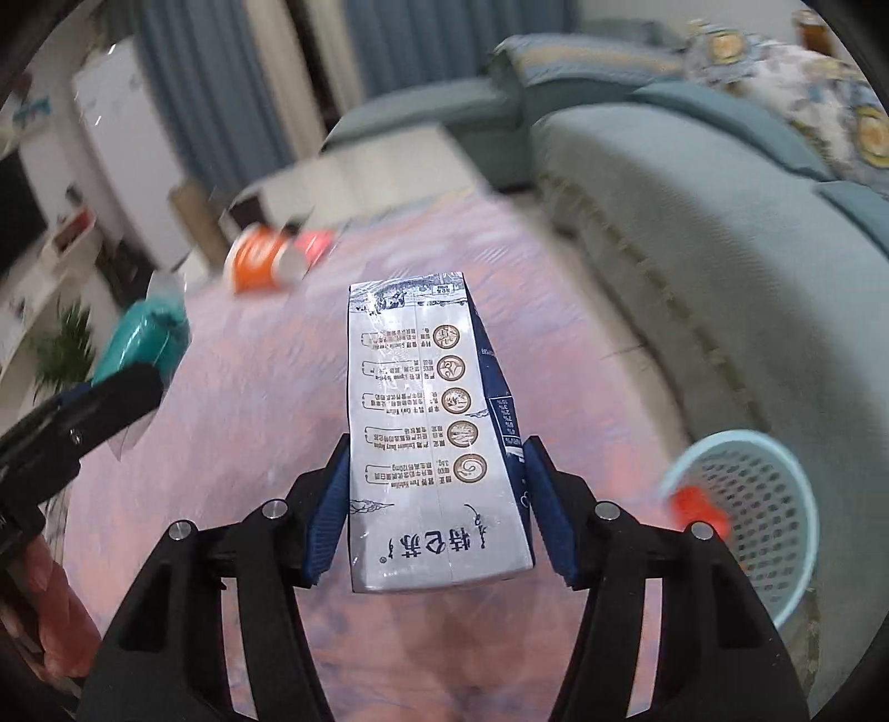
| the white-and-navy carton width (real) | 0.056 m |
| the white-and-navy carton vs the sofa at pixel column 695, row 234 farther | the sofa |
